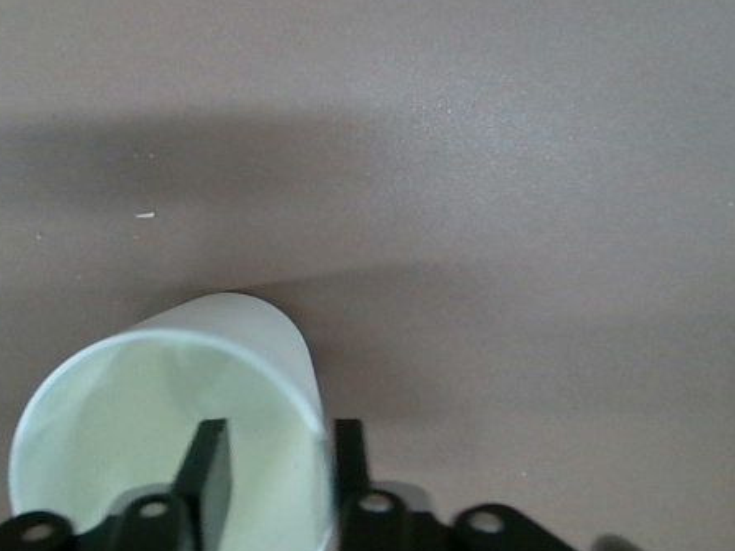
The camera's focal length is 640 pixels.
Operator: Along the line the hand is pointing, how far ahead of the fingertips does the cup lie in m?
Robot: Roughly 0.012 meters.
Operator: I'm trying to aim at the cup — tell me the sideways and up/down shift. Give it in m.
Robot: Left: 0.048 meters; up: 0.001 meters.
